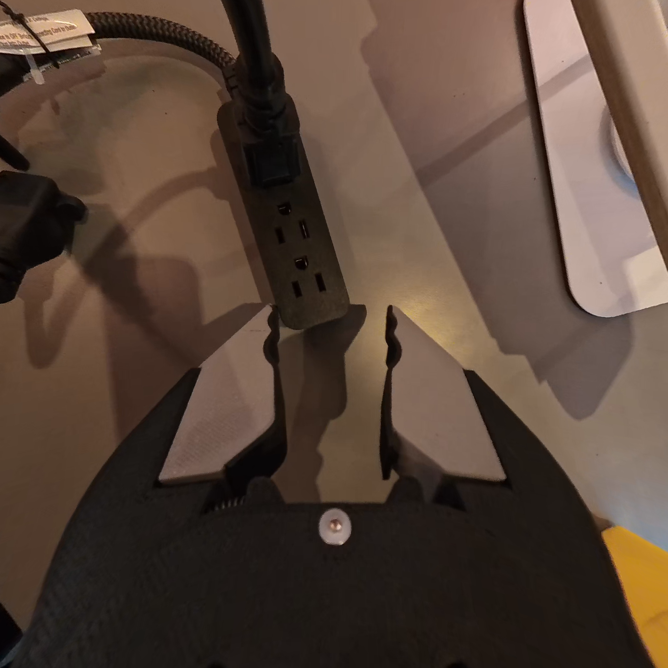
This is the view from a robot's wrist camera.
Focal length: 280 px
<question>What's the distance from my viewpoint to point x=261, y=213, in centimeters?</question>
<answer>14.5 centimeters</answer>
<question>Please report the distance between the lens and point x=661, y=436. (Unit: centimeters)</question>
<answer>20.5 centimeters</answer>
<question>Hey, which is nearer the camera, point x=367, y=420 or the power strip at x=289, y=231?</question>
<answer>the power strip at x=289, y=231</answer>
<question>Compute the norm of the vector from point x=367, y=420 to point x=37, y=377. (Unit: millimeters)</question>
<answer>193 millimeters</answer>
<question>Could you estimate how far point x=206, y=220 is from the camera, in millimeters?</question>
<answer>163 millimeters</answer>
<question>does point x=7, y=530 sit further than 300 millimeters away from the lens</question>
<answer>no</answer>
